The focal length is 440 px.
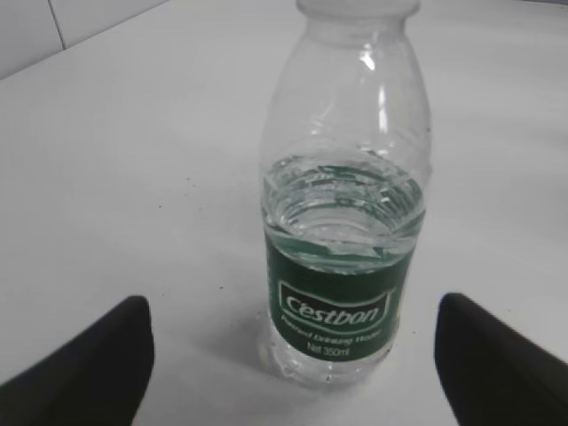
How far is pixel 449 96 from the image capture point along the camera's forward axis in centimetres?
41.7

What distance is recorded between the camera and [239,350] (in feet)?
0.695

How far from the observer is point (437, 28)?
21.93 inches

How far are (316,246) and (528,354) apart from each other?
0.241 feet

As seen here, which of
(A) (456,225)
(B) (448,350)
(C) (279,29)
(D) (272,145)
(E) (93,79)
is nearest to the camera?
(B) (448,350)

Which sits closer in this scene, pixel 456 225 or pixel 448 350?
pixel 448 350

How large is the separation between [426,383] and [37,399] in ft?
0.564

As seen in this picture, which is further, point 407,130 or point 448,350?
point 407,130

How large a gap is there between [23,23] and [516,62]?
0.527 m

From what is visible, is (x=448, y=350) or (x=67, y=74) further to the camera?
(x=67, y=74)

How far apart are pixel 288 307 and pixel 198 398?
0.065 m

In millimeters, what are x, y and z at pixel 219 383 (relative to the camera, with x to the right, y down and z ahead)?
(-29, 84, 199)

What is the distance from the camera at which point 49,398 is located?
6.9cm

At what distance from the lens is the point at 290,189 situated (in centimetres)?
14.8

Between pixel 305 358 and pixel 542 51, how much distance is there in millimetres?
484

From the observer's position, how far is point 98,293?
0.240 m

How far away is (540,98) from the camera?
412 mm

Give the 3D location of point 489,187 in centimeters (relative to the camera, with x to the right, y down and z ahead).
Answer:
(14.4, -0.8, 30.8)

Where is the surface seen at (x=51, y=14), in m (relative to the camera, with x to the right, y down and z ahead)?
(-0.259, -0.205, 0.491)

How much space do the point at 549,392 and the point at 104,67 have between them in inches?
19.67

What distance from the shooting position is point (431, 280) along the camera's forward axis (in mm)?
245

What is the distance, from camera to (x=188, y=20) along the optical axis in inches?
23.23

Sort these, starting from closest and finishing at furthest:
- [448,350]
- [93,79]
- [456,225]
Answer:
1. [448,350]
2. [456,225]
3. [93,79]
